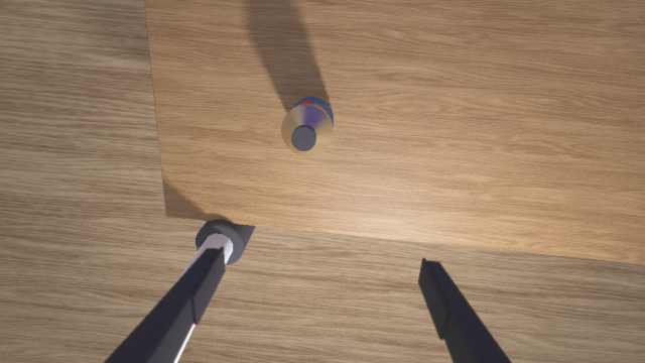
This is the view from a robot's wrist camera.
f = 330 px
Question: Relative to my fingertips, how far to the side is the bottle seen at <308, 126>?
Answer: left by 2.6 centimetres

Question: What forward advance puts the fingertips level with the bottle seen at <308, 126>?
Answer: ~29.8 centimetres

